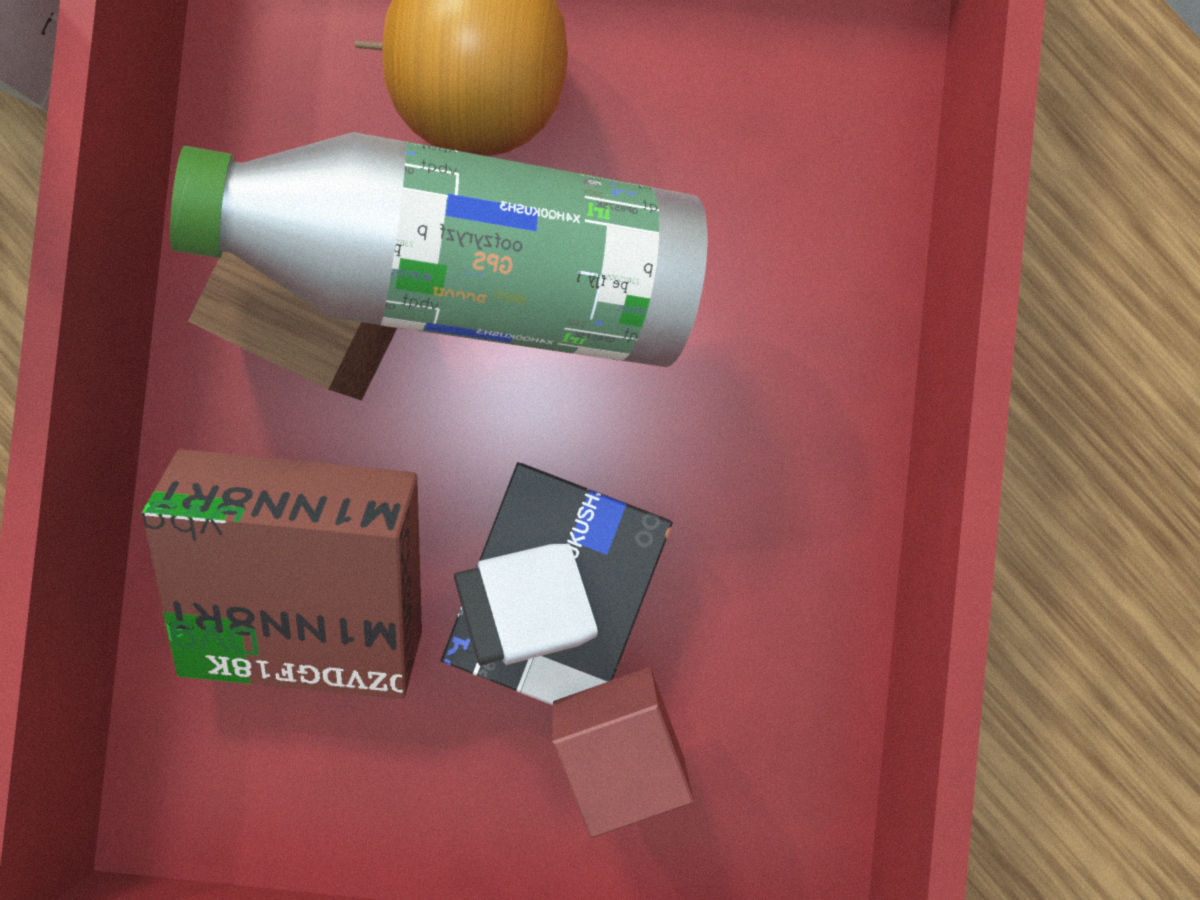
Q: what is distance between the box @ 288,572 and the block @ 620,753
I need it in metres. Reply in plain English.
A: roughly 0.118 m
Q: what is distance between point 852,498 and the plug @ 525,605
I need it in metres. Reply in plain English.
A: roughly 0.129 m
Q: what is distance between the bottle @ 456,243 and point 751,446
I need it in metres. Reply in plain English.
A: roughly 0.148 m
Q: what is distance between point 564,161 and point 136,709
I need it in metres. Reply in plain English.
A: roughly 0.252 m
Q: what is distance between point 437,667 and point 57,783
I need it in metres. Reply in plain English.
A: roughly 0.130 m
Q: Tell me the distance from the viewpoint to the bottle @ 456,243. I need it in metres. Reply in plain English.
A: 0.339 m.
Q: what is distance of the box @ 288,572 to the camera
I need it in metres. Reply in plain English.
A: It's about 0.378 m away.
